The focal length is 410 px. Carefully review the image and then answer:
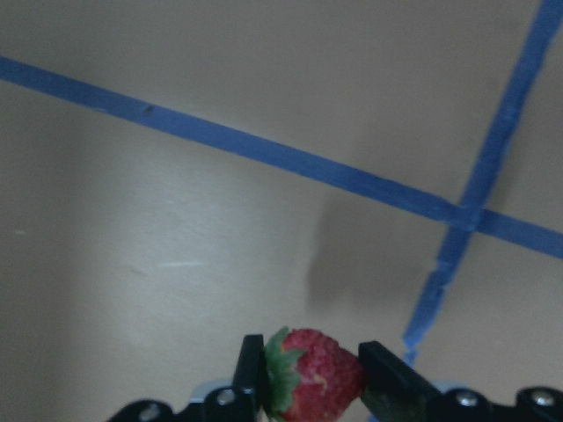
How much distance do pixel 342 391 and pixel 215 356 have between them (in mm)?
85

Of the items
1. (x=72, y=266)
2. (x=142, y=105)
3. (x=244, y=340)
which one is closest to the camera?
(x=244, y=340)

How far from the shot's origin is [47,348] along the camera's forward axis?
8.20 inches

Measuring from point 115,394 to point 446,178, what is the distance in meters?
0.190

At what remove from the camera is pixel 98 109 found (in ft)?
0.583

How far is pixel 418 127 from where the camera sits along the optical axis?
0.527 feet

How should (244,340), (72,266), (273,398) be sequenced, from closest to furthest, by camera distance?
(273,398) → (244,340) → (72,266)

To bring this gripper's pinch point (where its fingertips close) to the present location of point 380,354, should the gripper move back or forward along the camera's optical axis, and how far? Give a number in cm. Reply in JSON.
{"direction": "back", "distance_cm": 2.2}

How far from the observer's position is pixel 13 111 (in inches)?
7.23

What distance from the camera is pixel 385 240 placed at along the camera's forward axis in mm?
172

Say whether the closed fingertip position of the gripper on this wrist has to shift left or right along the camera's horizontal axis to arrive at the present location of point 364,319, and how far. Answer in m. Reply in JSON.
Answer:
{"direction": "right", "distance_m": 0.024}

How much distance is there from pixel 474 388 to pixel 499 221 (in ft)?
0.251

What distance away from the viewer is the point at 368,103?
0.161 m

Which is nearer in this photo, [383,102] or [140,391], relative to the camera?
[383,102]

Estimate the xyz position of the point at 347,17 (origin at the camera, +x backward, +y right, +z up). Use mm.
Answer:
(-156, 25, 75)

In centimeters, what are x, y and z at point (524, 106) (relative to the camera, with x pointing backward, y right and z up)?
(-15.4, 9.2, 4.0)

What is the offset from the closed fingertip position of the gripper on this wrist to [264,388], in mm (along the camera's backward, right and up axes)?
(21, -18, -2)

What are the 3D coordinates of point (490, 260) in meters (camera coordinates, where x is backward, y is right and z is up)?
(-0.168, 0.086, -0.020)

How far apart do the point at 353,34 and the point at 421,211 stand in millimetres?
75

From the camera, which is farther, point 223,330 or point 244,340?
point 223,330

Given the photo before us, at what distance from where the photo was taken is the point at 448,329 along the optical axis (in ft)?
0.580

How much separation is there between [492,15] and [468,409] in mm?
134

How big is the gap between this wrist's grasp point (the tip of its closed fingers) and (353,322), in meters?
0.030

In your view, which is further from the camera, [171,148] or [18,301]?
[18,301]

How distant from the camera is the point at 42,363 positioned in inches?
8.30

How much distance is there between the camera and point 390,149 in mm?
164

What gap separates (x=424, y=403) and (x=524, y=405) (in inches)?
0.96
